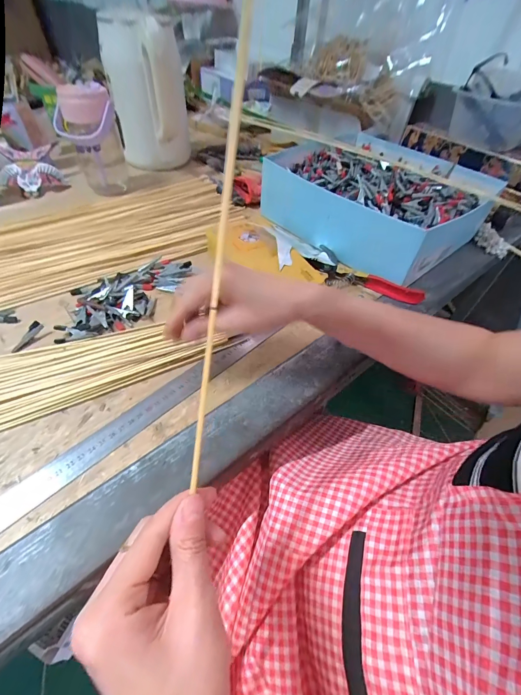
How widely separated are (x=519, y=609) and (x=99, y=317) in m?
0.428

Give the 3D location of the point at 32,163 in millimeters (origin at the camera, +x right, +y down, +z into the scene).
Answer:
(-438, -353, 588)

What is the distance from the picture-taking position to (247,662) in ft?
0.901

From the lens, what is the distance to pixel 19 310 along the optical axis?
0.392 meters

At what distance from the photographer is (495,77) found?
616 millimetres

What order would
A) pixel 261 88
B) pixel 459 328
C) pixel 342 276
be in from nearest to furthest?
pixel 459 328, pixel 342 276, pixel 261 88

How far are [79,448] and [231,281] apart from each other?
21.1 centimetres

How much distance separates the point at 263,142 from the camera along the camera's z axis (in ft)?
2.725

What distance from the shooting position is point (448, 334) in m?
0.320

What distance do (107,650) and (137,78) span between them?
0.774 m

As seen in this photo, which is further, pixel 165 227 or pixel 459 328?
pixel 165 227

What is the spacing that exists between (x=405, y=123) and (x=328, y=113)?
23.8 centimetres

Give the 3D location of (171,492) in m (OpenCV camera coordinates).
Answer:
(-0.077, 0.125, 0.265)

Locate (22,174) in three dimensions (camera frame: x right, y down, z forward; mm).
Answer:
(-451, -328, 581)

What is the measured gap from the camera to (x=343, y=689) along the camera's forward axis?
0.776 ft

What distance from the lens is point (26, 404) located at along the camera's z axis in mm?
308

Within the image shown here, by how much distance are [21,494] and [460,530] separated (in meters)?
0.341

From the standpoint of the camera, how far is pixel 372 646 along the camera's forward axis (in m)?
0.228

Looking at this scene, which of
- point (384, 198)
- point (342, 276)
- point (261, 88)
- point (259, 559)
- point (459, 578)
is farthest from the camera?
point (261, 88)

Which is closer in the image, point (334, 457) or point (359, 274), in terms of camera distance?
point (334, 457)

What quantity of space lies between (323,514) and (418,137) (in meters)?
0.829

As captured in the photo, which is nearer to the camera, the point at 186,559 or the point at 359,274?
the point at 186,559

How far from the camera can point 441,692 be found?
0.586 feet
